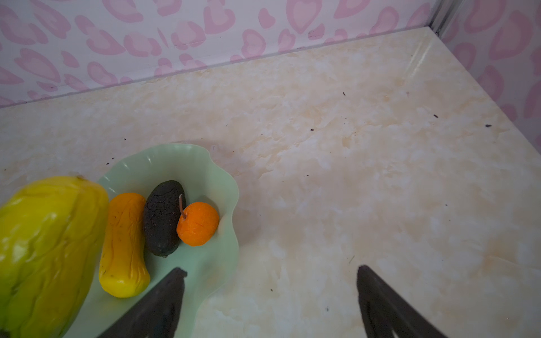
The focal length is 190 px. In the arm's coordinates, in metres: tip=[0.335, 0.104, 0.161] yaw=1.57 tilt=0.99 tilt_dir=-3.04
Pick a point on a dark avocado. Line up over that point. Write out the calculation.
Dark avocado: at (162, 208)
Going straight down, the gripper lands at: (286, 281)
Error right in the image ~ -0.149 m
Error up in the image ~ 0.076 m
Image right, in the arm's axes = (cos(yaw), sin(yaw)) = (cos(1.57), sin(1.57)) = (0.001, 1.000)
Image up, in the arm's axes = (-sin(yaw), cos(yaw)) = (-1.000, 0.001)
Move = error right * image right + error up * image up = -0.149 * (0.001, 1.000) + 0.076 * (-1.000, 0.001) = (-0.076, -0.149) m
Target = tip + move = (0.335, 0.104) + (-0.076, -0.149) = (0.259, -0.045) m
Length of the move = sqrt((-0.076)**2 + (-0.149)**2) = 0.167 m
Lined up before the move (within 0.02 m)? 0.167 >= 0.02, so no
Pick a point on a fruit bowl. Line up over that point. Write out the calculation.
Fruit bowl: at (181, 162)
Going straight down, the gripper lands at: (286, 281)
Error right in the image ~ -0.138 m
Error up in the image ~ 0.137 m
Image right, in the arm's axes = (cos(yaw), sin(yaw)) = (cos(1.57), sin(1.57)) = (0.001, 1.000)
Image up, in the arm's axes = (-sin(yaw), cos(yaw)) = (-1.000, 0.001)
Move = error right * image right + error up * image up = -0.138 * (0.001, 1.000) + 0.137 * (-1.000, 0.001) = (-0.137, -0.138) m
Target = tip + move = (0.335, 0.104) + (-0.137, -0.138) = (0.198, -0.034) m
Length of the move = sqrt((-0.137)**2 + (-0.138)**2) = 0.194 m
Lined up before the move (within 0.02 m)? 0.194 >= 0.02, so no
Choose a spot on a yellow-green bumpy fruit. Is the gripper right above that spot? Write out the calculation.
Yellow-green bumpy fruit: at (53, 217)
Going straight down, the gripper lands at: (286, 281)
Error right in the image ~ -0.110 m
Error up in the image ~ 0.027 m
Image right, in the arm's axes = (cos(yaw), sin(yaw)) = (cos(1.57), sin(1.57)) = (0.001, 1.000)
Image up, in the arm's axes = (-sin(yaw), cos(yaw)) = (-1.000, 0.001)
Move = error right * image right + error up * image up = -0.110 * (0.001, 1.000) + 0.027 * (-1.000, 0.001) = (-0.027, -0.110) m
Target = tip + move = (0.335, 0.104) + (-0.027, -0.110) = (0.308, -0.006) m
Length of the move = sqrt((-0.027)**2 + (-0.110)**2) = 0.113 m
Lined up (within 0.02 m)? 0.113 >= 0.02, so no
